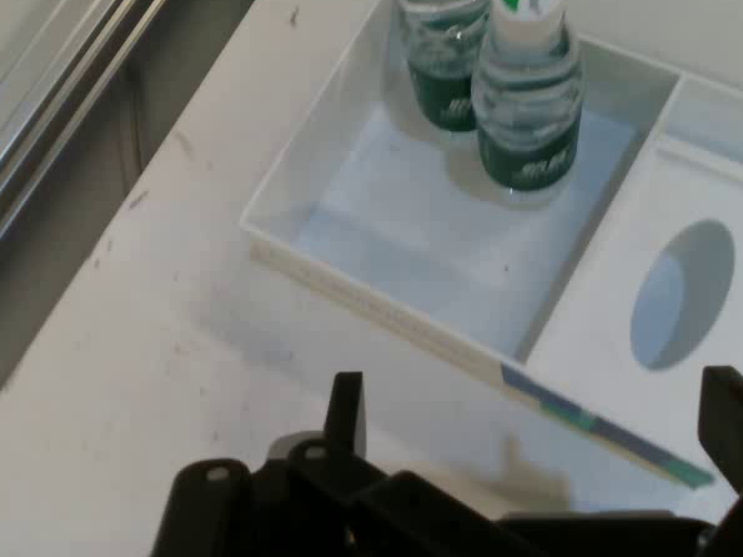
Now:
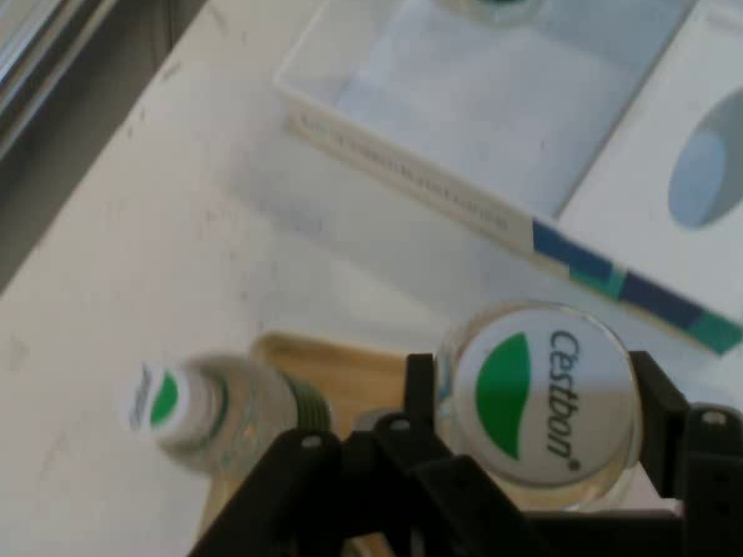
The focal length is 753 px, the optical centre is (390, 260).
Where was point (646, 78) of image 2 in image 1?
[604, 202]
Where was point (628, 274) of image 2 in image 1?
[598, 419]
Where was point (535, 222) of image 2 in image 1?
[503, 366]
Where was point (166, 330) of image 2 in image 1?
[135, 472]
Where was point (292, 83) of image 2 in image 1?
[257, 222]
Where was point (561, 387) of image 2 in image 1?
out of view
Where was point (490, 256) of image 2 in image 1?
[461, 385]
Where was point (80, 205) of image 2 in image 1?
[46, 341]
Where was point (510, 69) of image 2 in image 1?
[472, 194]
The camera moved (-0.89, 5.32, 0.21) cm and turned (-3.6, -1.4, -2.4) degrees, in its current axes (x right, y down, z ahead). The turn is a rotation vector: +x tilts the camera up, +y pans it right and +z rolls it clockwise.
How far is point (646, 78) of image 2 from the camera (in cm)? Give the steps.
Match in image 1: (604, 202)
Lens distortion: small
Corrected for the turn = (604, 202) rotated by (3.6, 1.4, 2.4) degrees = (629, 163)
Parallax in y = 163 - 78 = 85 px
Pixels from centre = 163 - 260 = -97 px
Depth = (focal length * move down - pixels from centre * move ahead) / parallax = (753 * 5.32 - (-97) * 0.21) / 85 = (4005.96 - (-20.37)) / 85 = 4026.33 / 85 = 47.4 cm
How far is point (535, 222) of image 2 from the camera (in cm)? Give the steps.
Match in image 1: (503, 366)
Lens distortion: small
Corrected for the turn = (503, 366) rotated by (3.6, 1.4, 2.4) degrees = (517, 323)
Parallax in y = 323 - 222 = 101 px
Pixels from centre = 323 - 260 = 63 px
Depth = (focal length * move down - pixels from centre * move ahead) / parallax = (753 * 5.32 - 63 * 0.21) / 101 = (4005.96 - 13.23) / 101 = 3992.73 / 101 = 39.5 cm
